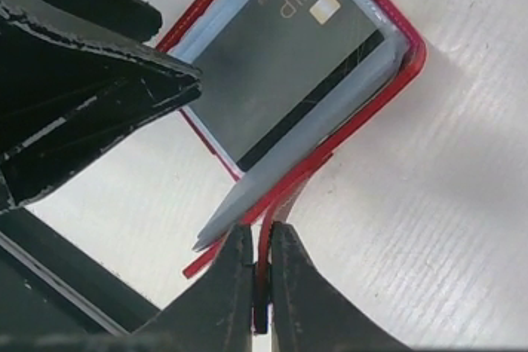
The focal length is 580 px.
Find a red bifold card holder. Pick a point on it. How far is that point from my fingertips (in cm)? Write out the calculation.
Where the fingertips would meet: at (264, 235), depth ≈ 14.9 cm
Red bifold card holder: at (300, 46), depth ≈ 24.2 cm
Forward = object depth − fingertip depth = 24.2 − 14.9 = 9.3 cm
Right of the fingertips ≈ 1.4 cm
Down from the fingertips ≈ -6.8 cm
Straight-line distance = √(forward² + right² + down²) = √(9.3² + 1.4² + (-6.8)²) = 11.6 cm
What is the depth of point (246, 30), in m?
0.251
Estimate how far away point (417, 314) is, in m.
0.242
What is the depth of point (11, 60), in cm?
15.9
